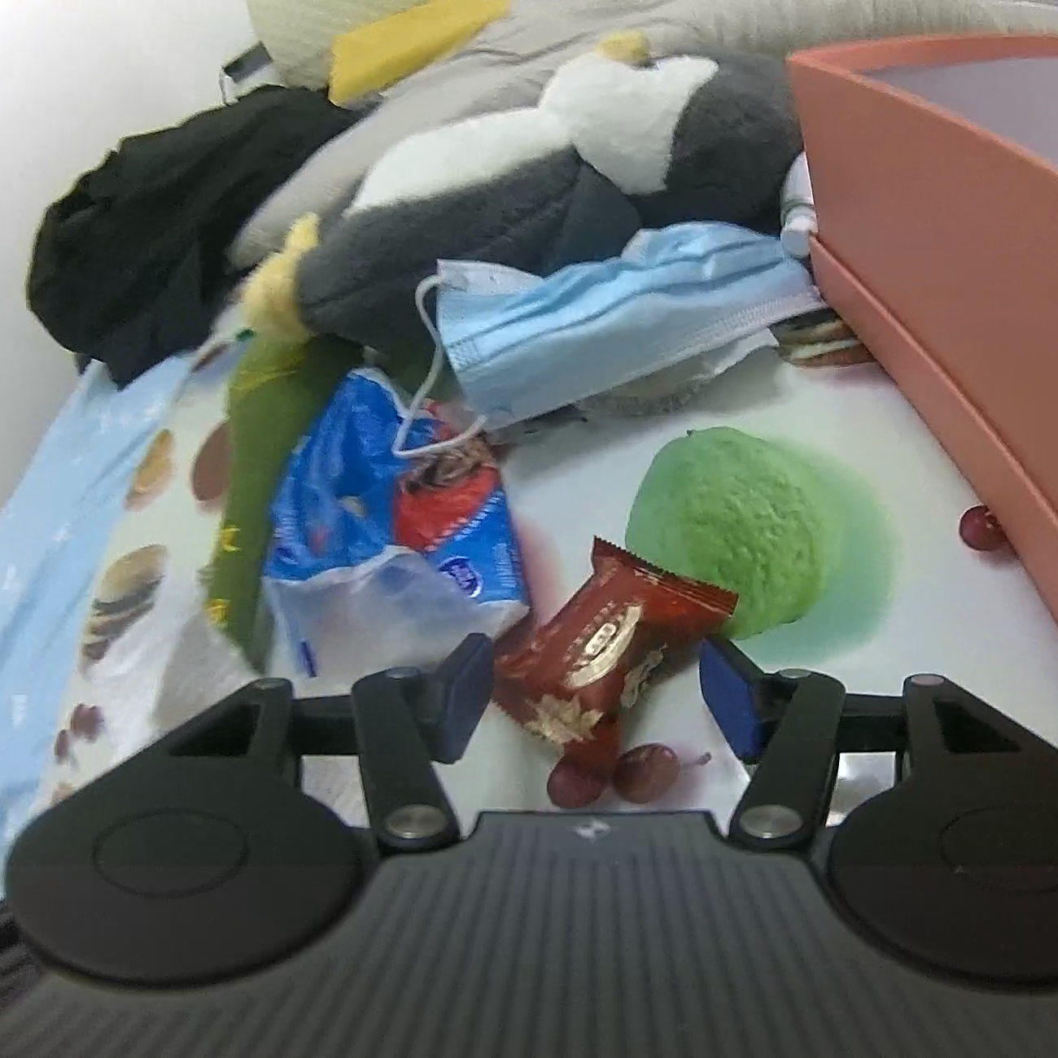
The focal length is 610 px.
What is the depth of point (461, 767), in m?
0.18
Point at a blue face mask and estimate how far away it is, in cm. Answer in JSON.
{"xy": [529, 347], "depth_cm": 22.0}
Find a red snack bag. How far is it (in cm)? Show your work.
Pixel: (570, 681)
Opposite edges: (540, 735), (660, 570)
Apparent size = sqrt((660 - 540)^2 + (735 - 570)^2) = 204 px
Real size: about 5.4 cm
Depth = focal length * real size / apparent size = 610 * 5.4 / 204 = 16.1 cm
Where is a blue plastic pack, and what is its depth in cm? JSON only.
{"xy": [393, 556], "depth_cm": 19.0}
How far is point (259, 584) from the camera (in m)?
0.24
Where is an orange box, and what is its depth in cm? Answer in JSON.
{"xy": [1026, 207], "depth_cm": 10.4}
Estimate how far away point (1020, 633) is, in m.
0.15
